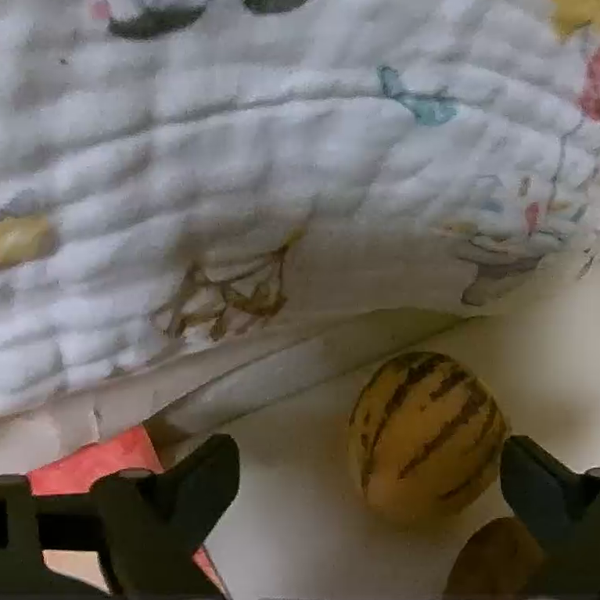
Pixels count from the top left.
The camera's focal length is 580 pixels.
* **width of the striped tan fruit near (428,431) in scene:** 5 centimeters.
